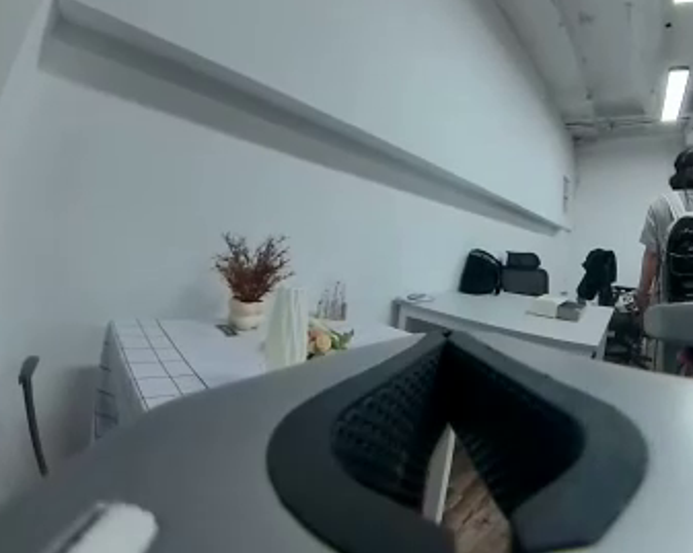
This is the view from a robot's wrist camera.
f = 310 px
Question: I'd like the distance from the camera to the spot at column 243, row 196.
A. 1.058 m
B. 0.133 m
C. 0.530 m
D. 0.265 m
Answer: A. 1.058 m

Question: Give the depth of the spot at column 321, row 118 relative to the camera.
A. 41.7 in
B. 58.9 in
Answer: A. 41.7 in

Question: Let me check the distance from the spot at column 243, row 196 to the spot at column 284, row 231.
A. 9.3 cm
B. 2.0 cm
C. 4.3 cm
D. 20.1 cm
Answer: D. 20.1 cm

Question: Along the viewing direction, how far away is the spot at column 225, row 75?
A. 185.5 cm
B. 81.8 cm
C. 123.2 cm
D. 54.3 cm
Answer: B. 81.8 cm

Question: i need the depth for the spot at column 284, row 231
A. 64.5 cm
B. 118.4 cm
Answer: B. 118.4 cm

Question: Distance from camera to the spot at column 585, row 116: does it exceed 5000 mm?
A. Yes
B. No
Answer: B. No

